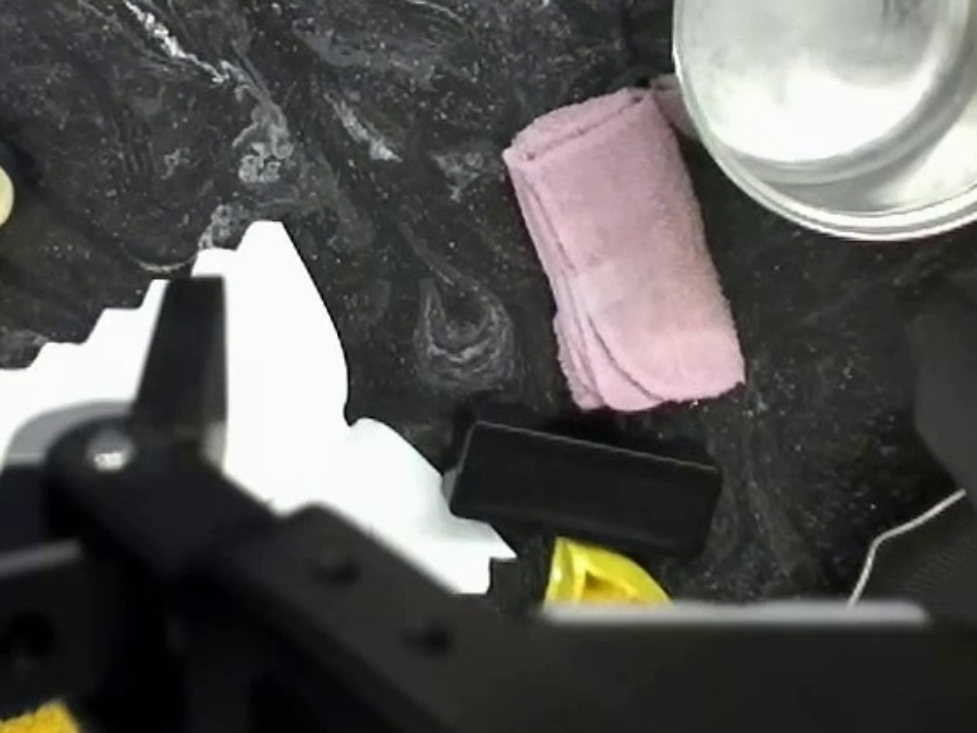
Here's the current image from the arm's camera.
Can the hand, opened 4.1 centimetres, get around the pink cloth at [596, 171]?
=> No
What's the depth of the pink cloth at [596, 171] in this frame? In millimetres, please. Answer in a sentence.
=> The range from the camera to the pink cloth at [596, 171] is 574 millimetres.
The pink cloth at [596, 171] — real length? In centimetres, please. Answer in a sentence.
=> The physical length of the pink cloth at [596, 171] comes to roughly 14.4 centimetres.
